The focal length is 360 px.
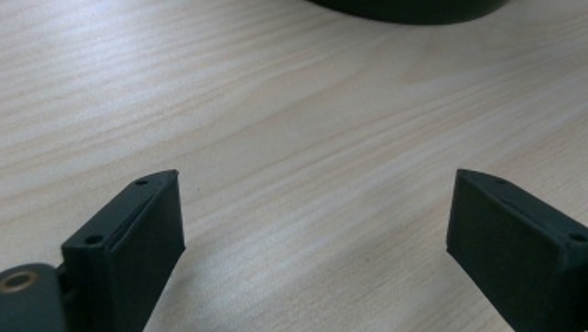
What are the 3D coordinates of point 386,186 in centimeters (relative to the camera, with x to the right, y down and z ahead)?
(3.4, 0.8, 13.5)

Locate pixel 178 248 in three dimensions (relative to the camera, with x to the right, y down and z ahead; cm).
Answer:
(-3.6, 2.6, 11.2)

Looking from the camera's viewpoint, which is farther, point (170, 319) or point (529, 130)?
point (529, 130)

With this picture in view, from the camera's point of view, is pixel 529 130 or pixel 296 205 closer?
pixel 296 205

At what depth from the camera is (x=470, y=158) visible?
0.15 m

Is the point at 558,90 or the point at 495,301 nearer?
the point at 495,301

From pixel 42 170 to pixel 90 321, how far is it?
81 millimetres

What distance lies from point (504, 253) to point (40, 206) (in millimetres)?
135

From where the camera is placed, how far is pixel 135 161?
0.426 feet

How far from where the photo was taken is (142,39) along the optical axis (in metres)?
0.17

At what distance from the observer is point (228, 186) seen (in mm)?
128

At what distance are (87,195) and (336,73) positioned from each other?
0.11 metres

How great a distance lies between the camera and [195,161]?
132 millimetres

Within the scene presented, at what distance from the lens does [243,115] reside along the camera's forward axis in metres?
0.15

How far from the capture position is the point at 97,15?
170mm

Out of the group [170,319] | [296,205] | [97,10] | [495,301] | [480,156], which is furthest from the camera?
[97,10]

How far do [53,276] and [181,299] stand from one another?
0.05 metres

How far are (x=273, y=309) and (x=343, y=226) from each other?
0.119 ft

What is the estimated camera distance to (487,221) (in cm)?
8.4

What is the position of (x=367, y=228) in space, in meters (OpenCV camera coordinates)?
(0.026, 0.022, 0.126)

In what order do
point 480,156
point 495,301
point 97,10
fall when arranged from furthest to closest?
point 97,10
point 480,156
point 495,301

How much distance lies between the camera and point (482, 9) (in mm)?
194

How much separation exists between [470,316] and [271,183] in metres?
0.08
